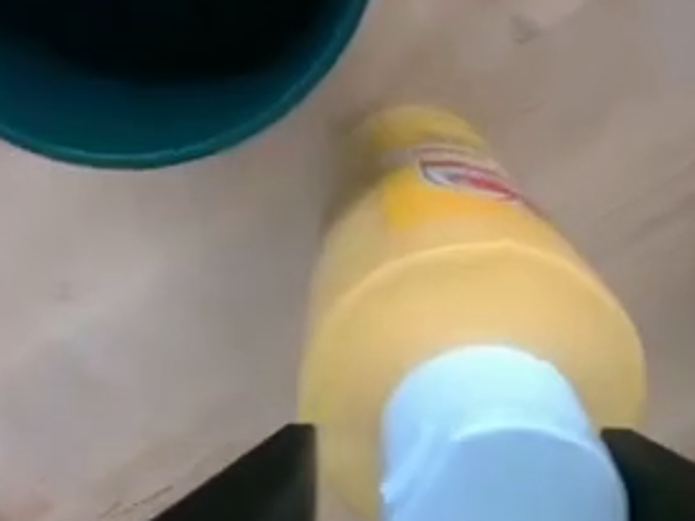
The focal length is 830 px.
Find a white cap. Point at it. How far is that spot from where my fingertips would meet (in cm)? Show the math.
Where the fingertips would meet: pixel (460, 481), depth ≈ 11.0 cm
White cap: pixel (504, 491), depth ≈ 8.7 cm
Ahead = object depth - fingertip depth = 8.7 - 11.0 = -2.3 cm
Right of the fingertips ≈ 0.3 cm
Down from the fingertips ≈ -0.3 cm
Total distance = sqrt(ahead^2 + right^2 + down^2) = sqrt((-2.3)^2 + 0.3^2 + (-0.3)^2) = 2.3 cm
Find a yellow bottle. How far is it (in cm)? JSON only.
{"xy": [456, 279], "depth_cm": 10.8}
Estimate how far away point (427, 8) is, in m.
0.22
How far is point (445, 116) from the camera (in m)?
0.22
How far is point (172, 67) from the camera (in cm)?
21.1
